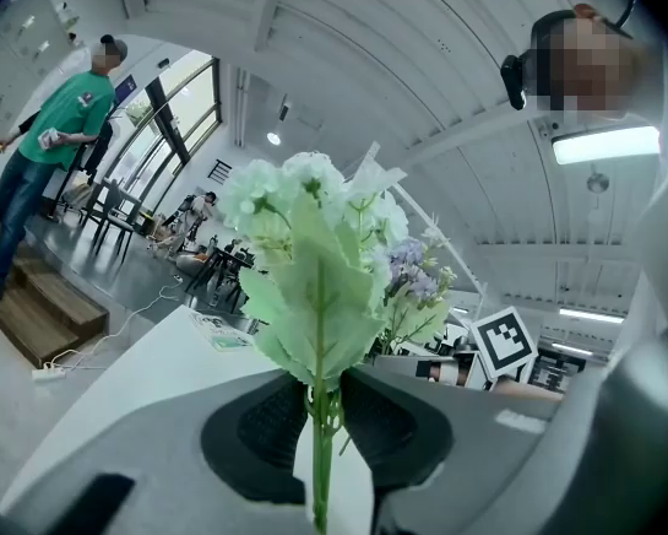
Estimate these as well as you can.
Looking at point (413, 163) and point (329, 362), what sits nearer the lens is point (329, 362).
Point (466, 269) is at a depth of 5.3 feet.
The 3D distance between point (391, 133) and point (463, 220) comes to 5.4 feet.
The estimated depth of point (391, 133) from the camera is 5.8 feet.
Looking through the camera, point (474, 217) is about 7.5 feet away.
